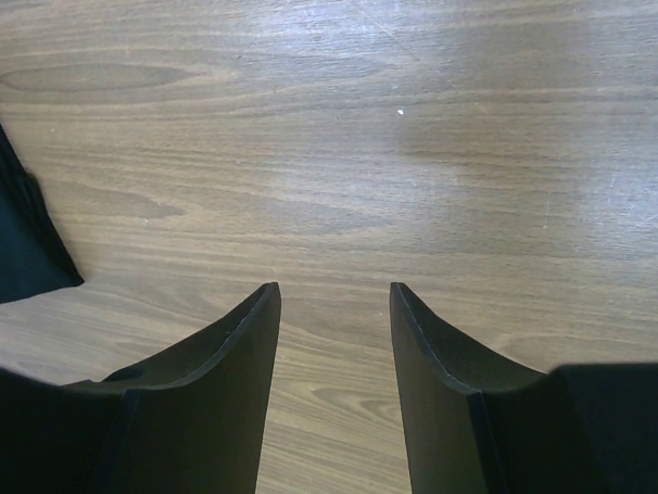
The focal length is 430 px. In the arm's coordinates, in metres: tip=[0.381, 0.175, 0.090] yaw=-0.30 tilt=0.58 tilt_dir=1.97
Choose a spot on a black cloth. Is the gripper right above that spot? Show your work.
Black cloth: at (37, 265)
Going straight down, the gripper lands at: (395, 216)
Gap right in the image ≈ -0.291 m
Gap up in the image ≈ -0.081 m
Image right, in the arm's axes = (cos(yaw), sin(yaw)) = (cos(-0.30), sin(-0.30)) = (0.955, -0.296)
Image up, in the arm's axes = (-sin(yaw), cos(yaw)) = (0.296, 0.955)
Move = gap right × image right + gap up × image up = -0.291 × (0.955, -0.296) + (-0.081) × (0.296, 0.955) = (-0.302, 0.009) m
Target = tip + move = (0.381, 0.175) + (-0.302, 0.009) = (0.079, 0.184) m
Distance to move = √((-0.302)² + 0.009²) = 0.302 m
Lined up (within 0.02 m)? 0.302 ≥ 0.02, so no
